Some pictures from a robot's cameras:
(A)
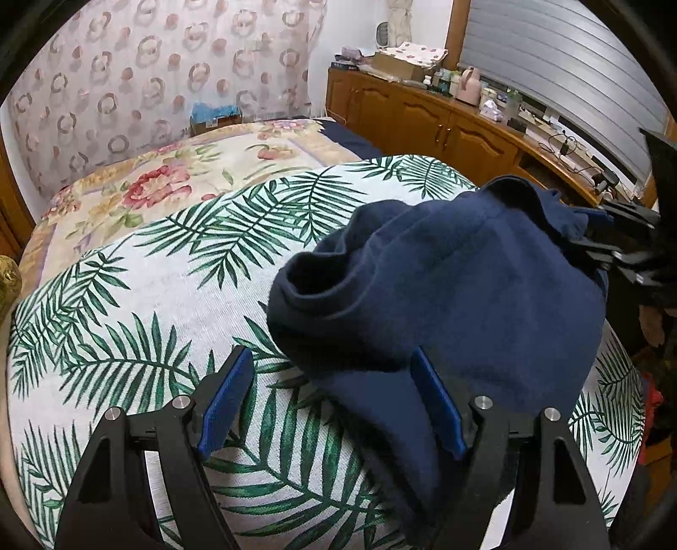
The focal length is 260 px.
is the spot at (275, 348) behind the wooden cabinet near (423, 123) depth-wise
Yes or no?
no
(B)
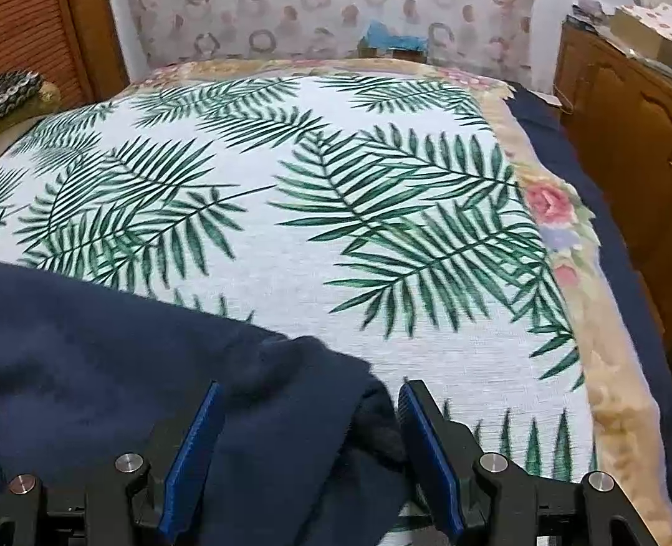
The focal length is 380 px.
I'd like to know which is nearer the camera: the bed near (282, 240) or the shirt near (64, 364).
the shirt
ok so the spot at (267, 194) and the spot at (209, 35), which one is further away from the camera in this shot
the spot at (209, 35)
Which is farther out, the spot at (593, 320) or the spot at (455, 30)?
the spot at (455, 30)
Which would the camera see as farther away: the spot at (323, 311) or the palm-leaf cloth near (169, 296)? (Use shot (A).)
the palm-leaf cloth near (169, 296)
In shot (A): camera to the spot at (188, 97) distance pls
1.106 meters
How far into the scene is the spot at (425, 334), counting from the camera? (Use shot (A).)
0.113 meters
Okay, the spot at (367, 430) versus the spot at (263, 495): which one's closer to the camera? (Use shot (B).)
the spot at (263, 495)
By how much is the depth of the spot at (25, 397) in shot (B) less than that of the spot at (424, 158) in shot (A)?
0.150 meters
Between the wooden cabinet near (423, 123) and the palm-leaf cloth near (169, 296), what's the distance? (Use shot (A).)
1.368 meters
